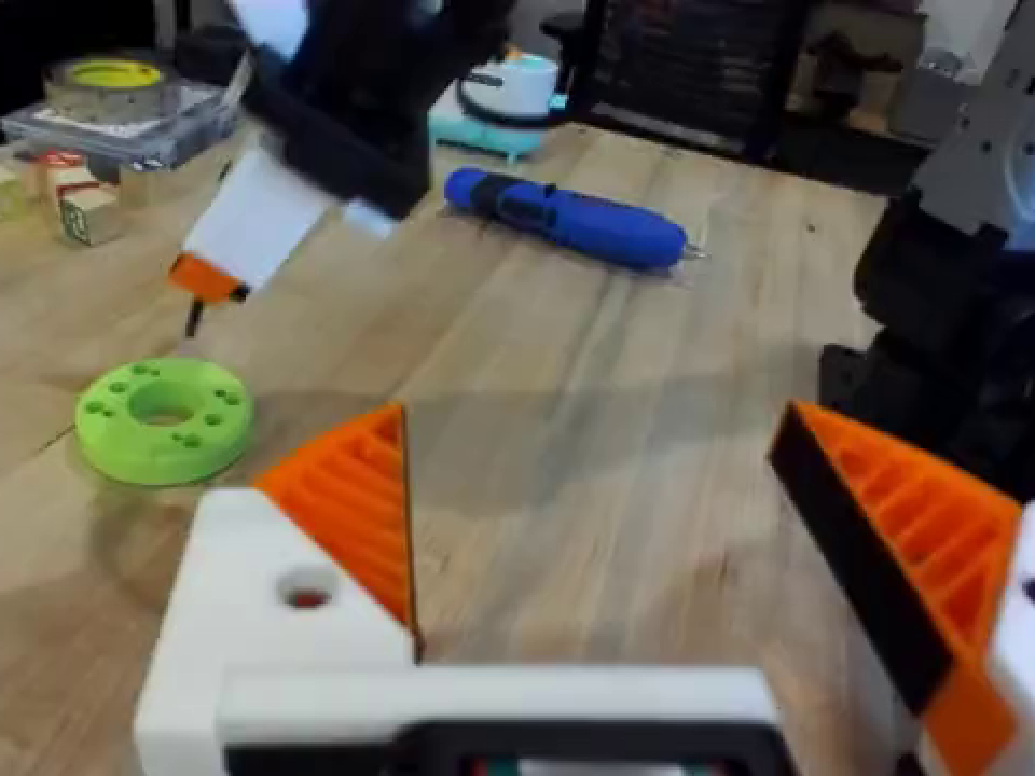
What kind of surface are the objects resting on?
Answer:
They are resting on a wooden tabletop.
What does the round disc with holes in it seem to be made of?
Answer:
It seems to be made of plastic.
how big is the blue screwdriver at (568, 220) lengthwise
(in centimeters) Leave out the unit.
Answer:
20.8
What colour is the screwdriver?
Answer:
The screwdriver is blue with some black parts.
